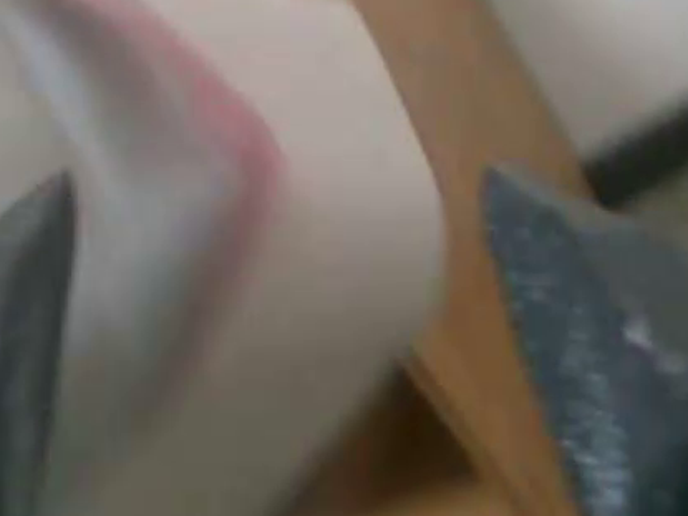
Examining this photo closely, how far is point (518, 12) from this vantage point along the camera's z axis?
71.7cm

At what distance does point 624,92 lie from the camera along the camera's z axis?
0.751 m

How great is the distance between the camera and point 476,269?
1.791ft

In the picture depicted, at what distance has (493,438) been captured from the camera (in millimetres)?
500

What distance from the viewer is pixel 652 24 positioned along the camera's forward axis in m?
0.711

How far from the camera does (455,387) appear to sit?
47.9cm

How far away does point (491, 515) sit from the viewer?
2.109 ft
